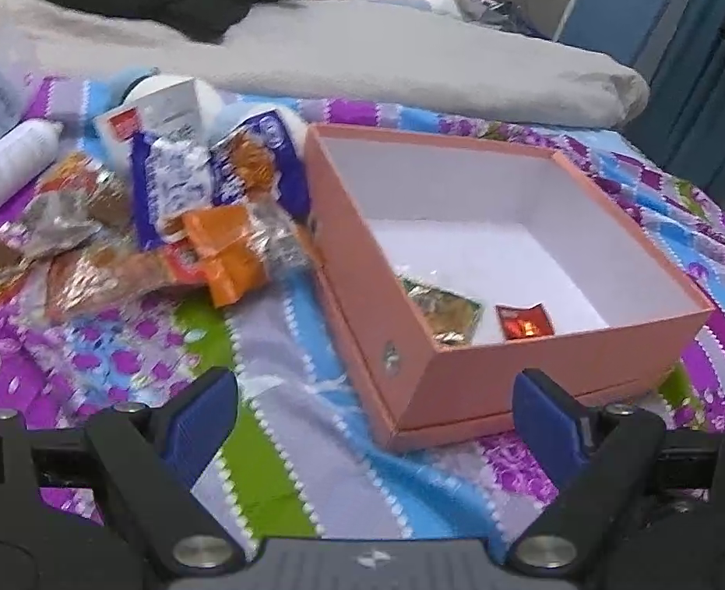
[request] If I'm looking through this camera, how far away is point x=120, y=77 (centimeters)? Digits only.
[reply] 60.3
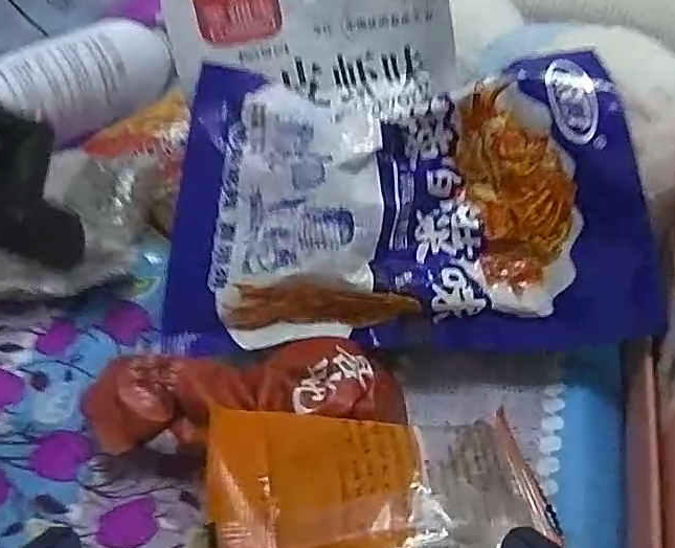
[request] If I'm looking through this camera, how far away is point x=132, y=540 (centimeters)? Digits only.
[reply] 22.4
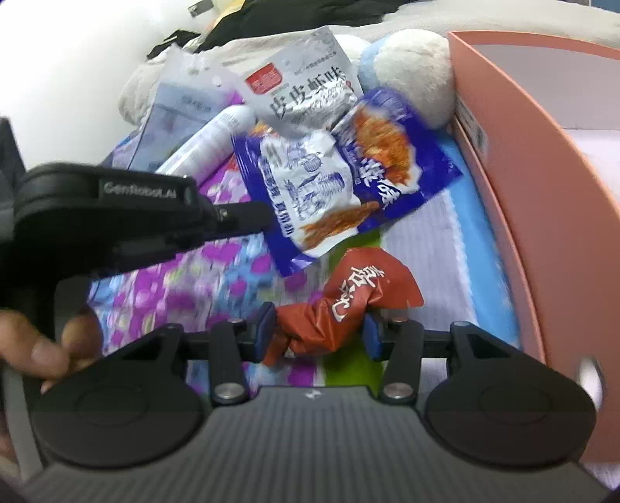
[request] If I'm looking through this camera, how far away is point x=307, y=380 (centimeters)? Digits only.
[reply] 16.6
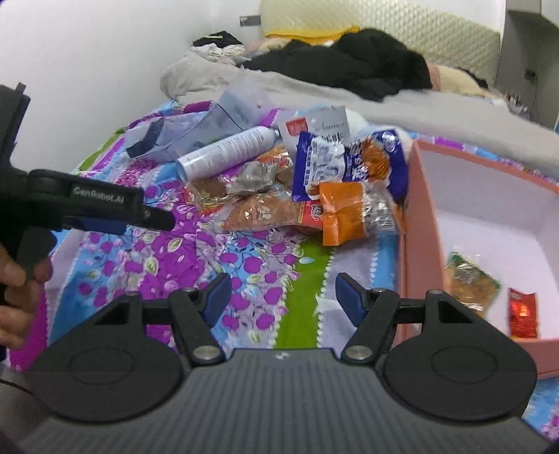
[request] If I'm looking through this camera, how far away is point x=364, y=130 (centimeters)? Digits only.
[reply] 41.1
